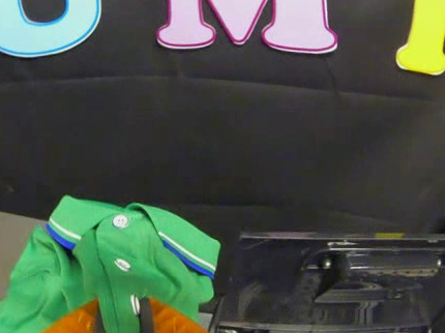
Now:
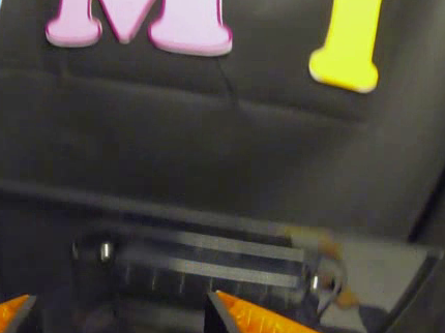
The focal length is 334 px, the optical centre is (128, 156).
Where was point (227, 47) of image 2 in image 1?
[333, 46]
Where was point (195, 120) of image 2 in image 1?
[307, 112]
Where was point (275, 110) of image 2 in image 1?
[369, 98]
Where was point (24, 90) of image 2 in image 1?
[145, 96]
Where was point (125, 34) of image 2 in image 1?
[240, 37]
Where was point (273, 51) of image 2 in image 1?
[368, 47]
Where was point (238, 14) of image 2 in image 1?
[340, 16]
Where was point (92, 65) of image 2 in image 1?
[206, 67]
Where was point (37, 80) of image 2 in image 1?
[159, 85]
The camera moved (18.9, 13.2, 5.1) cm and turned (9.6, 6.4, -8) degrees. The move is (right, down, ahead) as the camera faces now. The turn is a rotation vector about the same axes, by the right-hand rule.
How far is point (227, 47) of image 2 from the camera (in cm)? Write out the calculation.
Same point in image 1: (333, 46)
Lens distortion: too large to triangulate
Depth by eye ≈ 57.5 cm
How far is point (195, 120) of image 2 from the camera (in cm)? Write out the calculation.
Same point in image 1: (307, 112)
Lens distortion: too large to triangulate
Depth by eye ≈ 63.8 cm
